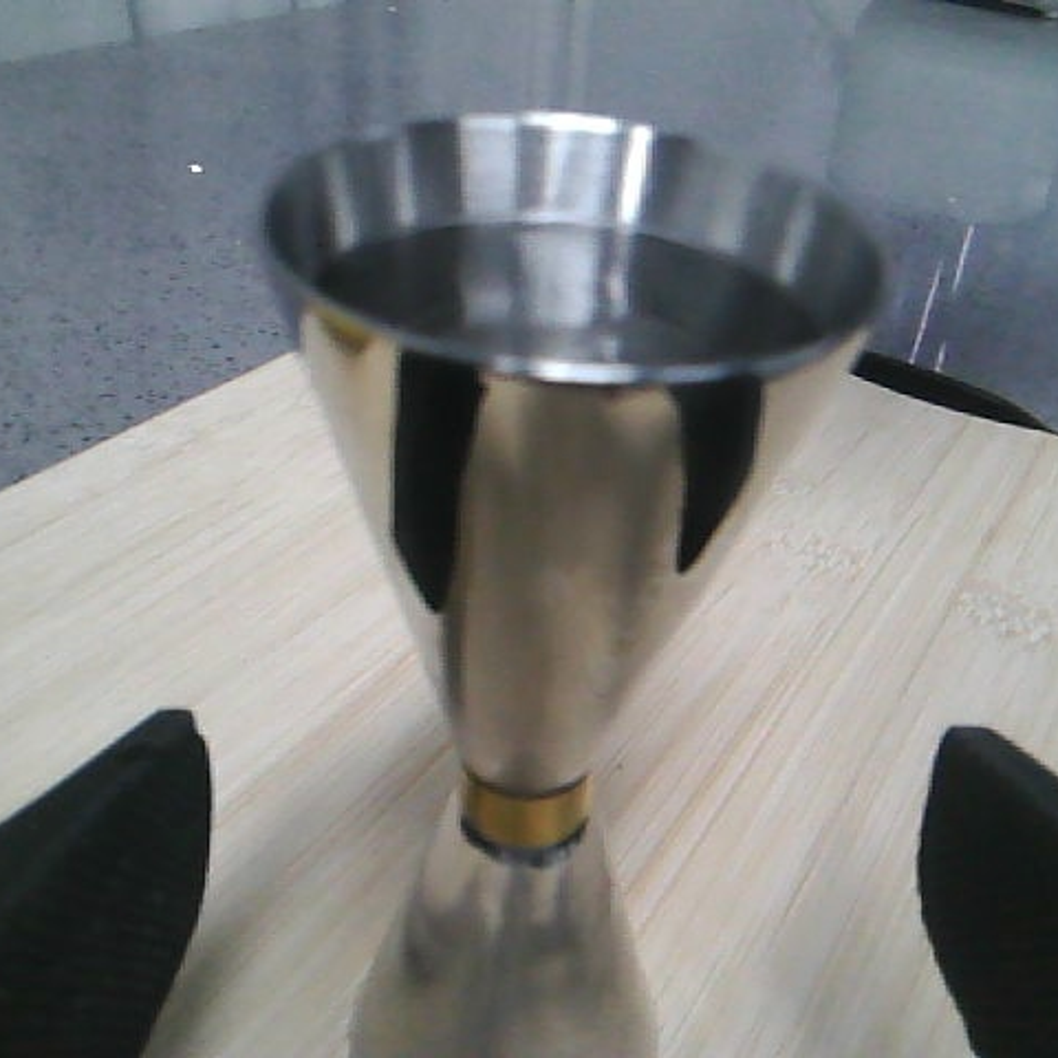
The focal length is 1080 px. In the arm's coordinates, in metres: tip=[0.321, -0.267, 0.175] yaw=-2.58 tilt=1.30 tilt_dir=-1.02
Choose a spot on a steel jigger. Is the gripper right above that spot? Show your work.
Steel jigger: at (578, 325)
Going straight down, the gripper lands at: (572, 793)
Offset right in the image: about -0.004 m
Offset up in the image: about 0.014 m
Image right, in the arm's axes = (cos(yaw), sin(yaw)) = (cos(-2.58), sin(-2.58)) = (-0.846, -0.533)
Image up, in the arm's axes = (-sin(yaw), cos(yaw)) = (0.533, -0.846)
Move = offset right * image right + offset up * image up = -0.004 * (-0.846, -0.533) + 0.014 * (0.533, -0.846) = (0.011, -0.010) m
Goal = tip + move = (0.321, -0.267) + (0.011, -0.010) = (0.332, -0.277) m
Length of the move = sqrt(0.011^2 + (-0.010)^2) = 0.015 m
Lined up (within 0.02 m)? 0.015 < 0.02, so yes
